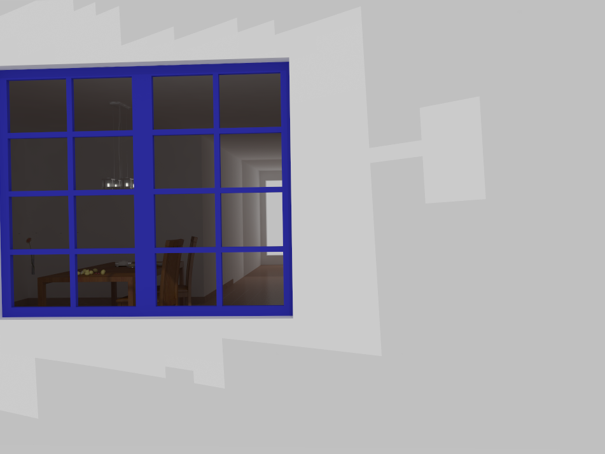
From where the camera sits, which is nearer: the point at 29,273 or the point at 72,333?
the point at 72,333

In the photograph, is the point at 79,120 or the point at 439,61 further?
the point at 79,120

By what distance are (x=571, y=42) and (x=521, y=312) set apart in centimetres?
146

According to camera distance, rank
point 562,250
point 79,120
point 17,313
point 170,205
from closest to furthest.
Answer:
point 562,250 → point 17,313 → point 79,120 → point 170,205

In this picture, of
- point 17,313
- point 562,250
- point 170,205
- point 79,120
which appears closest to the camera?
point 562,250

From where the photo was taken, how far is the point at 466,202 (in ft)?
9.98

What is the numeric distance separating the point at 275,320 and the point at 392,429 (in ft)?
2.86

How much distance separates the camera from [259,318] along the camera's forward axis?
10.2 feet

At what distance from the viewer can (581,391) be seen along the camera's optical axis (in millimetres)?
3026

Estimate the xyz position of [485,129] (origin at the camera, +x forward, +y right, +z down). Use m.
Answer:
(3.03, 0.98, -0.52)

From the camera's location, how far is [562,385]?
9.95 feet

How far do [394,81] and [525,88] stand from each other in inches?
27.6

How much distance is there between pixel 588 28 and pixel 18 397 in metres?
3.73

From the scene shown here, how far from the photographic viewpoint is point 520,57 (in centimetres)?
301

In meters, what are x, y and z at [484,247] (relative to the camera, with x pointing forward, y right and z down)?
(3.04, 0.98, 0.11)

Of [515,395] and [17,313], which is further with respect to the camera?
[17,313]

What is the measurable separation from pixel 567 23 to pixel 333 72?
4.15ft

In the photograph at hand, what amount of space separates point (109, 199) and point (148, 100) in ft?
18.4

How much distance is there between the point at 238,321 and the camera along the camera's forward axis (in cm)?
312

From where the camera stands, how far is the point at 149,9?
3114 millimetres

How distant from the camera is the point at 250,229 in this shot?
43.6 feet

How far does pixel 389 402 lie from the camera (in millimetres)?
3084

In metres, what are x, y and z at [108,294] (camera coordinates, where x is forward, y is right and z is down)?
(8.48, -2.91, 1.02)
